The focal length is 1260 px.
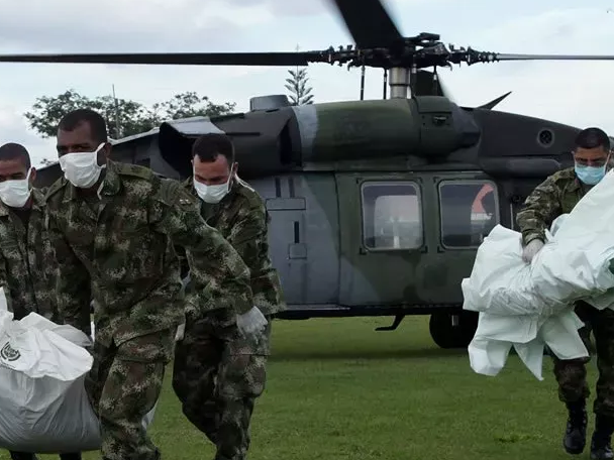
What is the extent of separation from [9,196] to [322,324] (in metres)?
14.3

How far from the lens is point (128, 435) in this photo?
16.9ft

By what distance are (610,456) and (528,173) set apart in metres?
6.96

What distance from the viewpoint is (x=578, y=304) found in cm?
730

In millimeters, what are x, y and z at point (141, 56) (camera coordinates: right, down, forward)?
(-1623, -1702, 12340)

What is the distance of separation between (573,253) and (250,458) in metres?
2.25

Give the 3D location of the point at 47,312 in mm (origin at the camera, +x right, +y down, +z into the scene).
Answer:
(-1347, 428, 6498)

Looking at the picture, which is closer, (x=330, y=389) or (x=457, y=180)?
(x=330, y=389)

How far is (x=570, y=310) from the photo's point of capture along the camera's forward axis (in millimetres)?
7082

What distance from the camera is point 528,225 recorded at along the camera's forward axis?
23.6 feet

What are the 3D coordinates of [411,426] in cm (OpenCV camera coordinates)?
(71, 134, 854)

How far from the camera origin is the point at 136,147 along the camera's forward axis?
1332cm

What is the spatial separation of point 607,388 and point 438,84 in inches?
282

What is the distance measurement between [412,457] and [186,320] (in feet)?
6.93

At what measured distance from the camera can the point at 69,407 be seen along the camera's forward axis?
5.35m

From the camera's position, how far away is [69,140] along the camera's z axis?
206 inches

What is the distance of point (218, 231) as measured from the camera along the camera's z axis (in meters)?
5.97

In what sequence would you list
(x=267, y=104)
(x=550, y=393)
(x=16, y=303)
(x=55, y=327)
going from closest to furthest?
(x=55, y=327), (x=16, y=303), (x=550, y=393), (x=267, y=104)

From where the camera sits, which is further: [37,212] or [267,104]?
[267,104]

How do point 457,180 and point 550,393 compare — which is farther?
point 457,180

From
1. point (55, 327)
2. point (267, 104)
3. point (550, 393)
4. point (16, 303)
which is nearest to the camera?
point (55, 327)

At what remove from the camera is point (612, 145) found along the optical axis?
1396 cm

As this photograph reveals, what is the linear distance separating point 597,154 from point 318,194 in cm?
653
